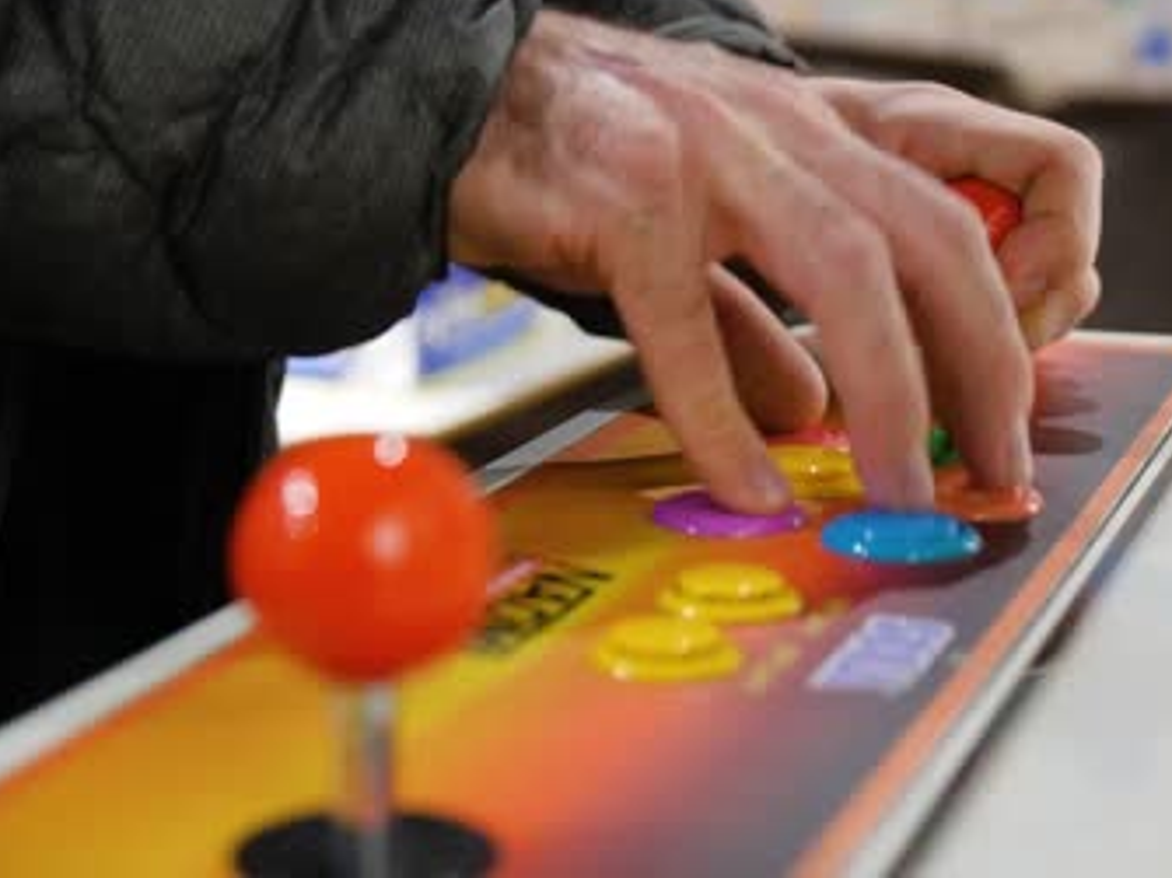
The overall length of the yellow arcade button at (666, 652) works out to 0.03 metres.
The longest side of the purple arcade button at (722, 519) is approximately 0.03 metres.
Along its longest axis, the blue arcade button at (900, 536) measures 0.03 metres.
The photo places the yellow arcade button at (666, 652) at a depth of 0.64 metres.
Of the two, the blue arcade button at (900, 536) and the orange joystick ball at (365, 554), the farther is the blue arcade button.
